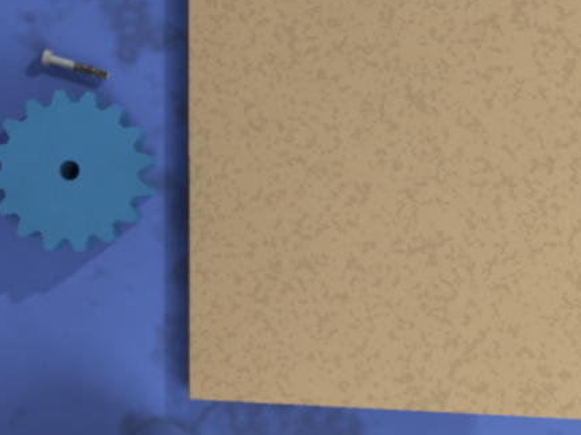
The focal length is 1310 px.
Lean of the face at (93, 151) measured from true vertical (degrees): 90
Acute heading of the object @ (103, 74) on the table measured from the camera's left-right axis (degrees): 17
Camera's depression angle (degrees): 90
